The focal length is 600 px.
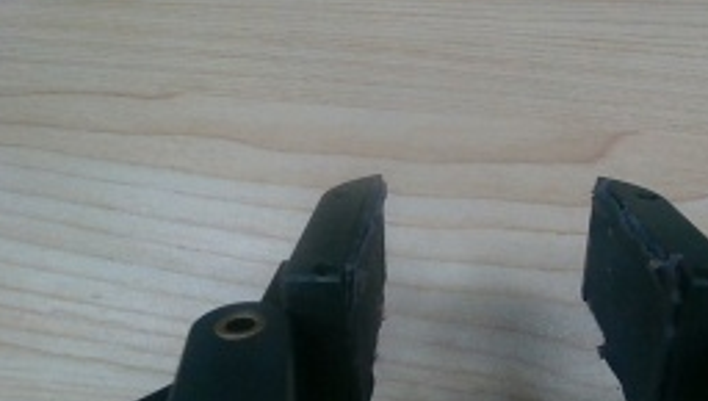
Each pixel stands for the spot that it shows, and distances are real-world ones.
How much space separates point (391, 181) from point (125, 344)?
0.07 m

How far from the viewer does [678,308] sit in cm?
6.7

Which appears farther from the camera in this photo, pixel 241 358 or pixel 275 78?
pixel 275 78

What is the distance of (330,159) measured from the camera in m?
0.17

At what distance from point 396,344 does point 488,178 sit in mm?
52

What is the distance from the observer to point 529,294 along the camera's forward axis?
0.14 meters

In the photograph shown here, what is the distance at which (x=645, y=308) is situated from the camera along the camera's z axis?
0.07m

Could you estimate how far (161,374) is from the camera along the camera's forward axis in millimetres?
135

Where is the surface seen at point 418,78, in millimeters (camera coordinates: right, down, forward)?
(21, -38, 185)

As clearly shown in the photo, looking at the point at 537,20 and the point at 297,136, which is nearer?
the point at 297,136

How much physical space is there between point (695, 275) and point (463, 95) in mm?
119

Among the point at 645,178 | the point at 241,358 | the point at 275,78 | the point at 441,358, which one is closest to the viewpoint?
the point at 241,358

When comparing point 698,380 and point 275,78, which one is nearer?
point 698,380

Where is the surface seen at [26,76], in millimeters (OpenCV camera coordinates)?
(-104, -40, 206)

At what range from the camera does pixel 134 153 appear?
17.8 centimetres

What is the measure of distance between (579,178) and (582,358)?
5.1 centimetres

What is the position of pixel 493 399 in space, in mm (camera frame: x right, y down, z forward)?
(29, 41, 121)

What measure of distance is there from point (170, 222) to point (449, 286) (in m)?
0.07

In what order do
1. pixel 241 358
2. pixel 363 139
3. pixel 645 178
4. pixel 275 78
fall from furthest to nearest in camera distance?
pixel 275 78, pixel 363 139, pixel 645 178, pixel 241 358

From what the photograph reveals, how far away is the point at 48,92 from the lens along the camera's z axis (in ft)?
0.65

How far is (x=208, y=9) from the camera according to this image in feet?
0.72

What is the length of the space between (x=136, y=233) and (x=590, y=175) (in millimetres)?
118

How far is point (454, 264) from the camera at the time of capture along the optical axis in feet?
0.47
